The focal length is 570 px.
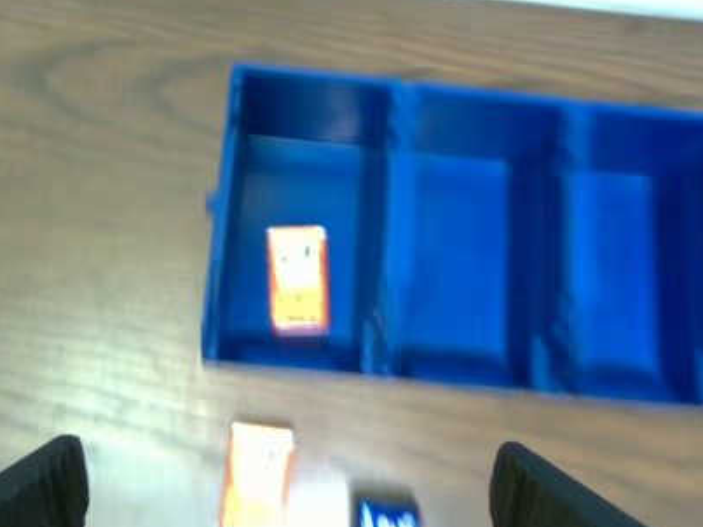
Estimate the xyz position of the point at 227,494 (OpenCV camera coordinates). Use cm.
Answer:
(-7.6, 14.2, 33.9)

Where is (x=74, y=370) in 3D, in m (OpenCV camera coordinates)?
(-0.176, 0.068, 0.339)

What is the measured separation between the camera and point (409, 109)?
318mm

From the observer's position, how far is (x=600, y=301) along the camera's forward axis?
39.9cm

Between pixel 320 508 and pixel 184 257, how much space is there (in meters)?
0.18

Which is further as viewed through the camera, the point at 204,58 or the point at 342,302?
the point at 204,58

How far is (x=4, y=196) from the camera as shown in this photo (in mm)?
354

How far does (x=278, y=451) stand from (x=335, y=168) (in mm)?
190

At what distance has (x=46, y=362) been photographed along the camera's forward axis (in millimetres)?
337

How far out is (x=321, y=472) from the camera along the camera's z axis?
0.35 metres

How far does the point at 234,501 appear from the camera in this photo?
0.34 m

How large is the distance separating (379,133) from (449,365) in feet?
0.50

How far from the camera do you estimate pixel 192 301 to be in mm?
360

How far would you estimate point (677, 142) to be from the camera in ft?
1.20

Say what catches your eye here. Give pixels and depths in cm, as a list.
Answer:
- orange candy [295,280]: 35.1 cm
- tray [553,372]: 33.4 cm

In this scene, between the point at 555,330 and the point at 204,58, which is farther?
the point at 204,58

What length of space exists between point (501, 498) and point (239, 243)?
296 millimetres

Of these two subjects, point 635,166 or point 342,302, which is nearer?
point 342,302
